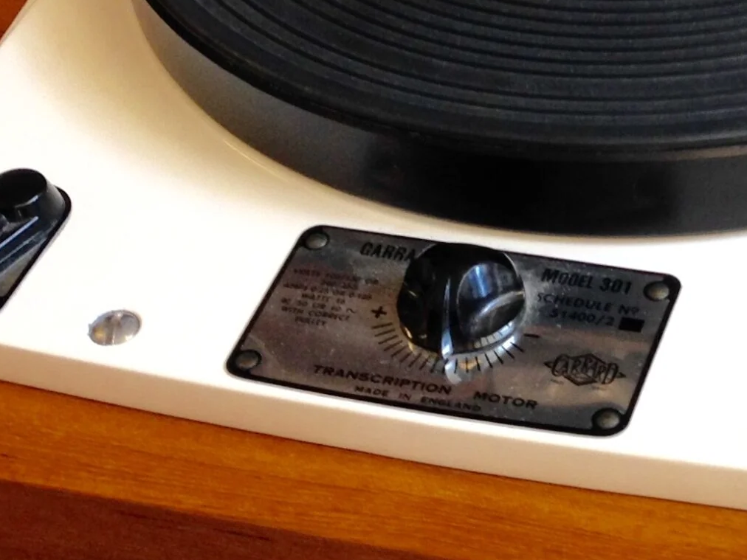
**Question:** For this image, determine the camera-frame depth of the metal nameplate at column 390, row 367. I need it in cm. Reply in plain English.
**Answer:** 74.3 cm, roughly.

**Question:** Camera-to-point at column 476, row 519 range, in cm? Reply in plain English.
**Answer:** Somewhere near 72.9 cm.

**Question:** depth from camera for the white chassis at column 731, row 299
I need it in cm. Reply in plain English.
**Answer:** About 75.4 cm from the camera.

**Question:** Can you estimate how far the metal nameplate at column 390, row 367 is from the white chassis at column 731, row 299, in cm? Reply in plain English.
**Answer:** roughly 8.4 cm

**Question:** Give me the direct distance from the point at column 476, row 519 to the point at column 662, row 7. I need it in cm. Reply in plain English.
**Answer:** I get 13.9 cm.

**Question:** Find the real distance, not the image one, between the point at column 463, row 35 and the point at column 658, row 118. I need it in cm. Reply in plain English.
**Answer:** Best guess: 6.2 cm.

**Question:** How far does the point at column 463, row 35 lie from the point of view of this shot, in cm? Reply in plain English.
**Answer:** 77.5 cm from the camera.

